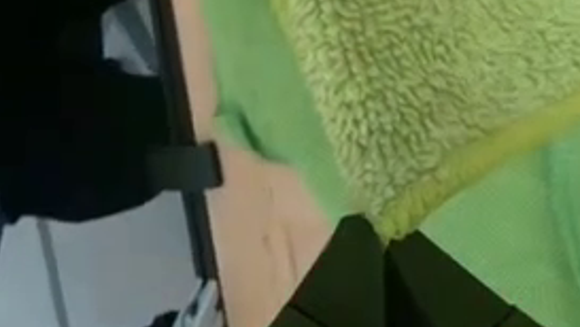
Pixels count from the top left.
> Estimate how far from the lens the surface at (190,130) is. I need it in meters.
0.385 m
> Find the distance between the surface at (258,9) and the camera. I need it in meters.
0.309 m
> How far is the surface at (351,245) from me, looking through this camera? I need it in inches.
3.7 in
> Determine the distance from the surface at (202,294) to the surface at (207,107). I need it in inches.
4.3 in
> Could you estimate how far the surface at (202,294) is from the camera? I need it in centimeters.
39.8 cm
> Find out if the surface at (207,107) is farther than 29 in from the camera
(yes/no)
no
